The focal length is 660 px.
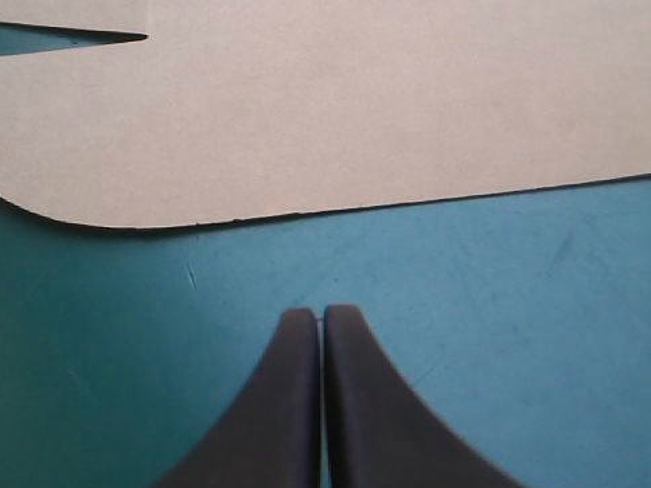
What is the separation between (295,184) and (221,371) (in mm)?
75

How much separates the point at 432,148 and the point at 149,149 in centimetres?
11.2

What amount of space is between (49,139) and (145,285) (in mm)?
75

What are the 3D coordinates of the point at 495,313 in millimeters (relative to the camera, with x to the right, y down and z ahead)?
(60, 24, 240)

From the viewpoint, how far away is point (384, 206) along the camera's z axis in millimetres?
254

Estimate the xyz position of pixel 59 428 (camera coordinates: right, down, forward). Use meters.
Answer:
(-0.086, 0.060, 0.223)

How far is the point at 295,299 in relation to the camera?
0.24 metres

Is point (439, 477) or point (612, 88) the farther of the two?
point (612, 88)

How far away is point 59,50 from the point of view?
27.6 cm

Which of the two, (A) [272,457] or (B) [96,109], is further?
(B) [96,109]

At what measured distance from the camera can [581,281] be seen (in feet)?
0.80

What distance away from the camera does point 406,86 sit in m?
0.27

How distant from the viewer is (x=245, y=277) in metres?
0.24

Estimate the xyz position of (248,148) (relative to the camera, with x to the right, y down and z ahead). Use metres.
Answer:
(-0.031, -0.038, 0.261)

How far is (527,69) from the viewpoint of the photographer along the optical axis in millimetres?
278

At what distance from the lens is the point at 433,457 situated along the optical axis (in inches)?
2.92

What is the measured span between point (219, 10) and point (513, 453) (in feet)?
0.69

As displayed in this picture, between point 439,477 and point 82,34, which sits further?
point 82,34

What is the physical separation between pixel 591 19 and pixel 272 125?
149mm

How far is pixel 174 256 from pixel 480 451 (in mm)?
124

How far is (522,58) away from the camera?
28.0 centimetres
